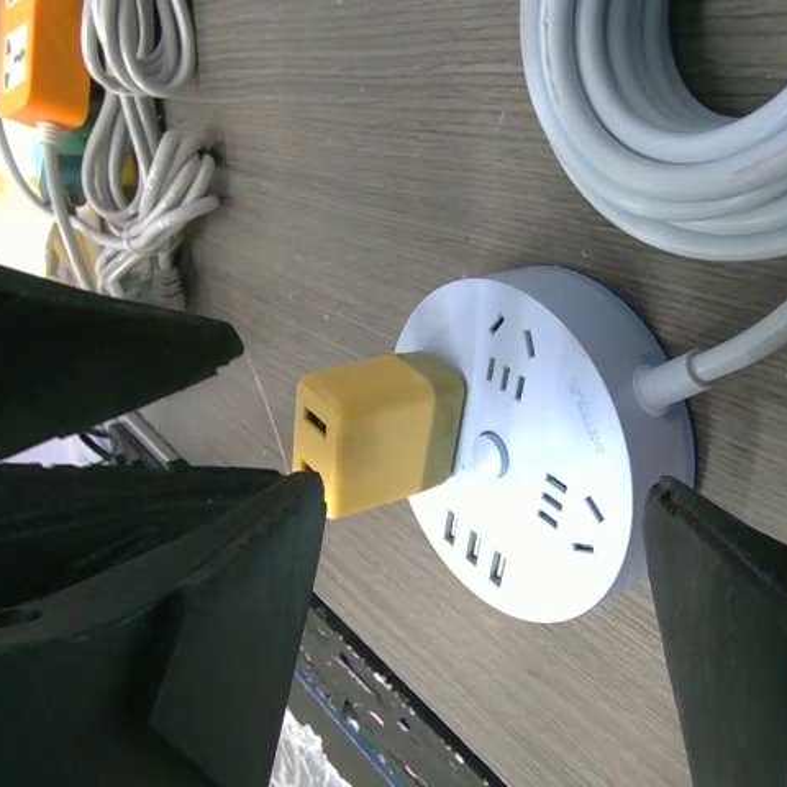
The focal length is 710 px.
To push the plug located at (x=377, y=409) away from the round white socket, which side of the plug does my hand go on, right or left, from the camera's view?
Right.
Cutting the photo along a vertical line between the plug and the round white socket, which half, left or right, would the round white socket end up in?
Right.
